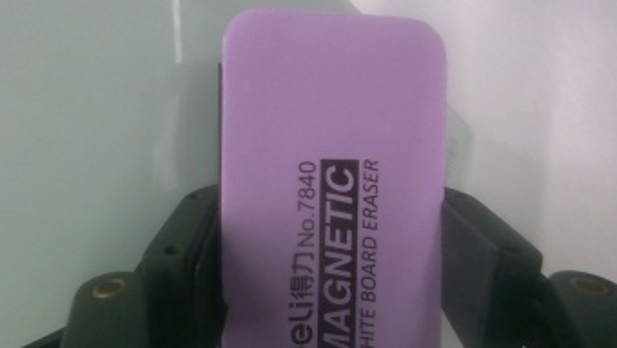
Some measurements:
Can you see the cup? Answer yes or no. no
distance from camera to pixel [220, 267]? 77 millimeters
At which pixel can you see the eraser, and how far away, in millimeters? [332, 245], 78 millimeters
